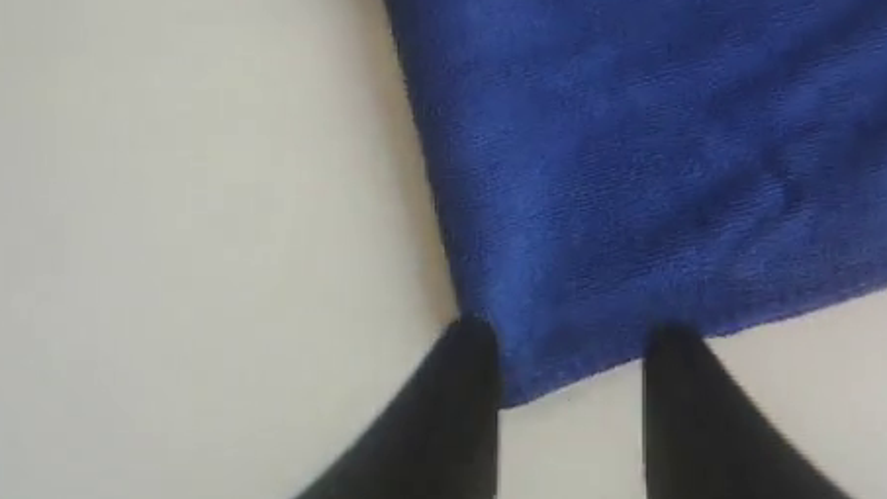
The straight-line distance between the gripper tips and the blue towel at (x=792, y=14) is 15.1 centimeters.
